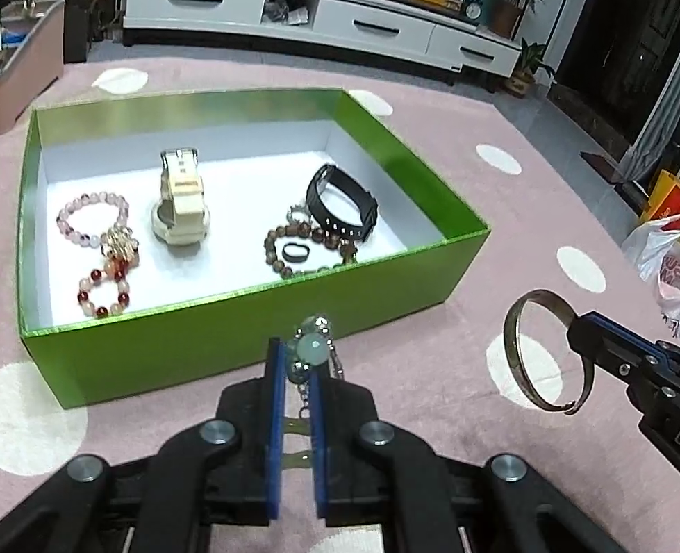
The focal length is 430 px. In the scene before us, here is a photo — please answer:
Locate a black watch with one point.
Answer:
[340, 203]

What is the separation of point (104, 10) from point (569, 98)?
283.7 cm

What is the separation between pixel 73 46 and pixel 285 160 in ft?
4.976

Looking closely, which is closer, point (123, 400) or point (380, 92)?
point (123, 400)

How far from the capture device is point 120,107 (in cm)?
27.4

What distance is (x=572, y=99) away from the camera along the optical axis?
2.420 metres

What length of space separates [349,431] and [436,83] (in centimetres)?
224.8

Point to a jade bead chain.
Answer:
(312,348)

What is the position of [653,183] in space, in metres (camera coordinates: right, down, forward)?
(1.700, -0.440, 1.791)

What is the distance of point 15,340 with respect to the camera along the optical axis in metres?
0.199

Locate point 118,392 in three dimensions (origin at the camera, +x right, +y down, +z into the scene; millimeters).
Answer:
(-113, 63, 196)

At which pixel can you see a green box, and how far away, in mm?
(224, 327), 196 mm

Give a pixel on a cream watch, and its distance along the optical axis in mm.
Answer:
(178, 210), 240 mm

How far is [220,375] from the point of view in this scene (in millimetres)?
233

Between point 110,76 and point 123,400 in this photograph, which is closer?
point 123,400

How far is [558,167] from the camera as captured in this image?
1771 millimetres

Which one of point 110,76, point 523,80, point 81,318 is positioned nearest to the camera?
point 81,318

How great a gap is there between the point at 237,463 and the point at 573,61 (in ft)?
10.653

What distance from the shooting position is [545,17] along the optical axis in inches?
83.95

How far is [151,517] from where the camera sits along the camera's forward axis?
0.167 feet

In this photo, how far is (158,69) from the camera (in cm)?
44.5
